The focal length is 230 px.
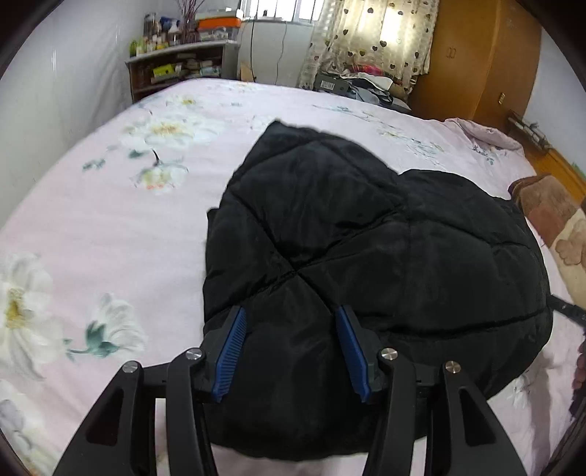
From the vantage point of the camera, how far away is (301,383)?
95 millimetres

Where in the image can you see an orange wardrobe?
(483, 54)

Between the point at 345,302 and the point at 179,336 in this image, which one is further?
the point at 179,336

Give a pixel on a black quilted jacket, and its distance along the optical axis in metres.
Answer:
[366,237], 0.131 metres

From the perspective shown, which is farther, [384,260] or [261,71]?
[261,71]

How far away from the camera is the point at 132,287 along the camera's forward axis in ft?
0.540

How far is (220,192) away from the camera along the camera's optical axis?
0.263 meters

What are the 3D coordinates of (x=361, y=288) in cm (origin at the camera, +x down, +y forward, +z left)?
(2.0, 12.0, -4.0)

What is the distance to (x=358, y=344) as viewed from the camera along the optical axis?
0.268 ft

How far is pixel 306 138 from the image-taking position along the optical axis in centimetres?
17.2

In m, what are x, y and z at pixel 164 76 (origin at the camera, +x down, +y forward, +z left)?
(-1.136, 0.955, 0.805)

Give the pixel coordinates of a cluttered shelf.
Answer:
(175,69)

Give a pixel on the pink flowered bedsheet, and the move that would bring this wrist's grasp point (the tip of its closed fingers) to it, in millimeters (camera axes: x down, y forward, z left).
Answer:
[110, 227], offset (-62, 60, 198)

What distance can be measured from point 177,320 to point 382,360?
0.156 meters

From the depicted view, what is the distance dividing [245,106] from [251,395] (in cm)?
60.5

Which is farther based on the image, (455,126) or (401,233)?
(455,126)

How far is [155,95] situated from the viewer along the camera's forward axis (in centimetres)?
46.4

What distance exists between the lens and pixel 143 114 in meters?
0.361

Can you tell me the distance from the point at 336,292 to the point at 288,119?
482 mm

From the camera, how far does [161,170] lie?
0.265m

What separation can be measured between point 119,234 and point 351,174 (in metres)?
0.232
